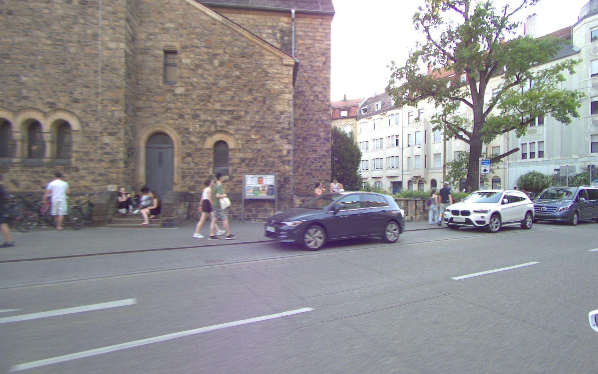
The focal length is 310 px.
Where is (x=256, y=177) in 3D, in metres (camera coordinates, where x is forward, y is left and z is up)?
(13.26, 1.81, 0.40)

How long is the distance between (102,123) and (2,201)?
5.33 meters

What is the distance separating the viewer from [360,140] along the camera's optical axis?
60.9 meters

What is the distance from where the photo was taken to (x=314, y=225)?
7847 millimetres

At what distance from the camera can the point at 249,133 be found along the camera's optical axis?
13564mm

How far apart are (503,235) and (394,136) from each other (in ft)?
149

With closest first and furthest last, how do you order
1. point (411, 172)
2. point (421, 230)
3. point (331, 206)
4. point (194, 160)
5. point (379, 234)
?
point (331, 206) → point (379, 234) → point (421, 230) → point (194, 160) → point (411, 172)

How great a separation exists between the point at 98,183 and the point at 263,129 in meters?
6.71

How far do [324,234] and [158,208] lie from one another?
660 cm

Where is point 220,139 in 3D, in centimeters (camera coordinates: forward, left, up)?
(1375, 343, 200)

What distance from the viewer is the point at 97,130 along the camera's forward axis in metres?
12.0

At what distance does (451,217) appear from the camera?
12302mm

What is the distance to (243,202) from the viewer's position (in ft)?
44.1

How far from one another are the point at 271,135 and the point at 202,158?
10.1ft

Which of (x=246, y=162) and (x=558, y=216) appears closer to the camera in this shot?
(x=246, y=162)

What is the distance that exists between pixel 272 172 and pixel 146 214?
5.05 meters

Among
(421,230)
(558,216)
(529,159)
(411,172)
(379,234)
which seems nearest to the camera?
(379,234)

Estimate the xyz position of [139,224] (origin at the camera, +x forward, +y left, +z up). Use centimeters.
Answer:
(1093, 557, -125)

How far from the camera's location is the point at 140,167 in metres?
13.3

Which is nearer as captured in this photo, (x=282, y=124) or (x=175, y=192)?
(x=175, y=192)

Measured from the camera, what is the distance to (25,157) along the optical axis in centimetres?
1199

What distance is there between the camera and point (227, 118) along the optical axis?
44.1 feet

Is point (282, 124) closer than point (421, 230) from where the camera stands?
No
